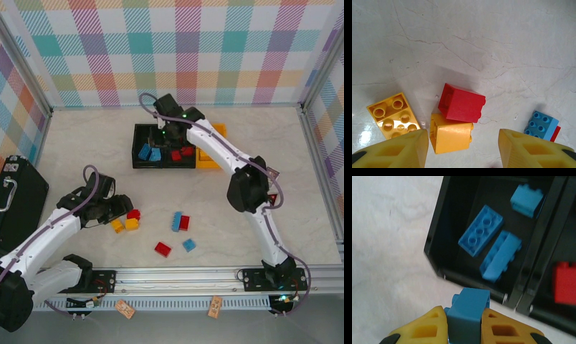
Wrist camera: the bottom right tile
Prompt: I'd like the distance from the camera to the blue brick near column 469, row 306. (Unit: centimeters)
Response: 8.7 cm

Prompt: For the surface at column 477, row 178 and the surface at column 525, row 188, how much farther from the camera is the first? (Unit: centimeters)
Response: 4.3 cm

Prompt: The surface at column 413, row 271 vs the surface at column 356, row 246: is the first one nearer the camera? Reply YES or NO.
Response: YES

Prompt: Where along the depth axis is the surface at column 571, row 295, counting from the camera? (Unit: centimeters)
Response: 16.0 cm

Prompt: distance the surface at column 356, row 246 and the surface at column 413, row 271
(Unit: centimeters)
Response: 18.5 cm

Prompt: camera to the surface at column 520, row 188 distance pls
(Unit: centimeters)
Response: 17.8 cm

